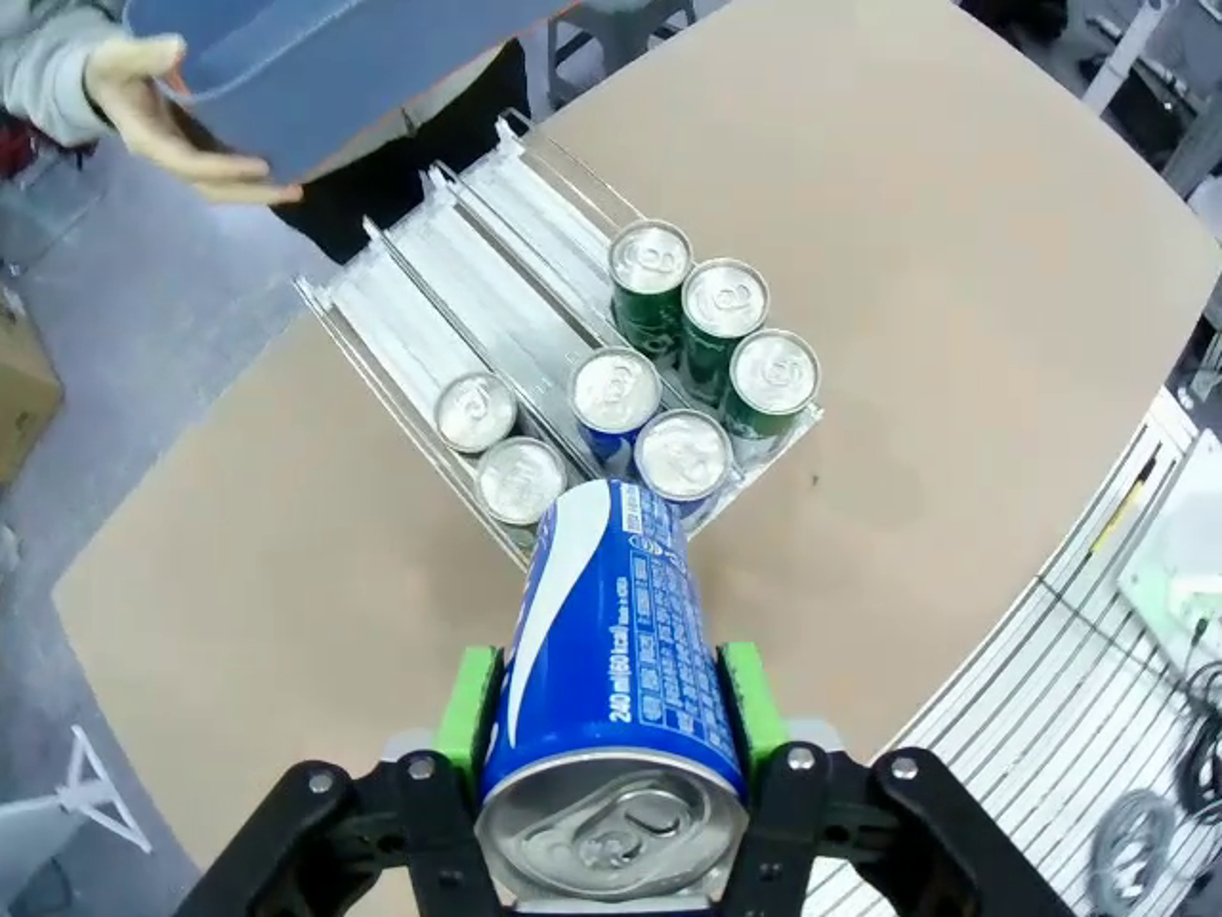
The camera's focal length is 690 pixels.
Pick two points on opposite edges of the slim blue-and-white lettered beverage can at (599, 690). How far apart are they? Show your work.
Real span ≈ 4.0 cm
Edge pixels: (502, 688), (718, 693)
Span in pixels = sqrt((718 - 502)^2 + (693 - 688)^2) = 216 px
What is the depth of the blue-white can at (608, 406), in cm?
39.1
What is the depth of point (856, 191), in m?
0.56
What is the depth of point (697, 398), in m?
0.51
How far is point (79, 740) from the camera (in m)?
1.29
